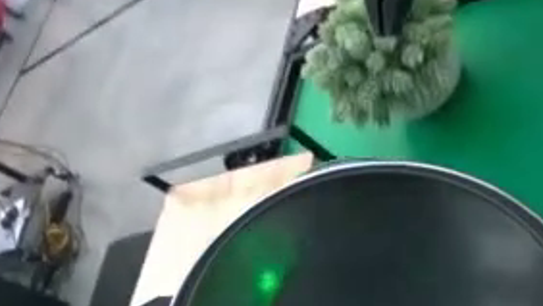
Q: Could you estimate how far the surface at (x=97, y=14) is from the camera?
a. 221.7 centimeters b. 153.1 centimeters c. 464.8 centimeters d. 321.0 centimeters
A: c. 464.8 centimeters
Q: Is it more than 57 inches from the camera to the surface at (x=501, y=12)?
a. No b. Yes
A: a. No
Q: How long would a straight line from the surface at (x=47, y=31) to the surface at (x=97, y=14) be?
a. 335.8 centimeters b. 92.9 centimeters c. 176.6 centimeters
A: b. 92.9 centimeters
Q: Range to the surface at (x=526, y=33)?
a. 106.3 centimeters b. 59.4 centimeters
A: b. 59.4 centimeters
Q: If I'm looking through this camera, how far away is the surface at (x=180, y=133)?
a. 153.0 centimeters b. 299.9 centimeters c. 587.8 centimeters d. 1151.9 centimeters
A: b. 299.9 centimeters
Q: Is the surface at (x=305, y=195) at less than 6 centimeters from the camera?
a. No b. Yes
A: a. No
